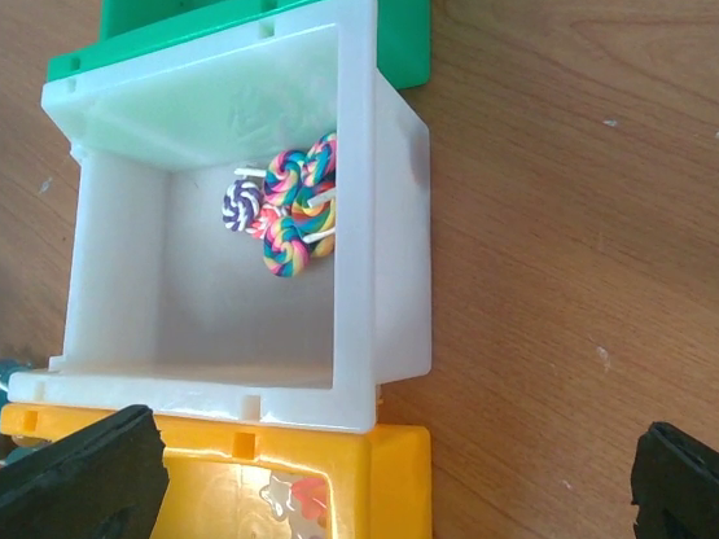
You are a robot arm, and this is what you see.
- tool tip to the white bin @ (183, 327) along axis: 138 mm
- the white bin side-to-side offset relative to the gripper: 109 mm left
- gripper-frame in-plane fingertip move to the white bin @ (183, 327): 109 mm left, then 64 mm down
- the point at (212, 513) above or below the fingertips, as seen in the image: below
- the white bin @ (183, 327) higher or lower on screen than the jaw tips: higher
